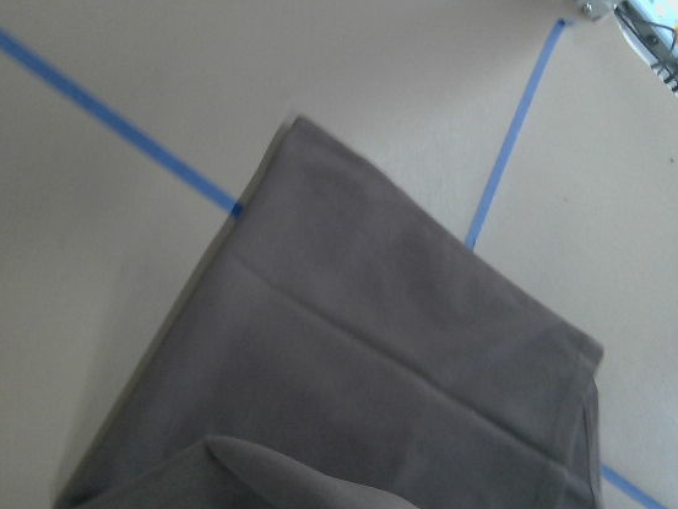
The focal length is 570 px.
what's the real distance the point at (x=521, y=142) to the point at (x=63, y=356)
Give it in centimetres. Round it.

38 cm

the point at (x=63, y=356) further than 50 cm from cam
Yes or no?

No

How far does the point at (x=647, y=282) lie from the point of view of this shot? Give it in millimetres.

Roughly 528 mm.

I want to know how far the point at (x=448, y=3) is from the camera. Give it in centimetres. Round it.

The camera is 47 cm from the point at (x=448, y=3).

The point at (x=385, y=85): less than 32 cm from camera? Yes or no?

No

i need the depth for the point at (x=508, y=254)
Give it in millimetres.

The depth is 451 mm.

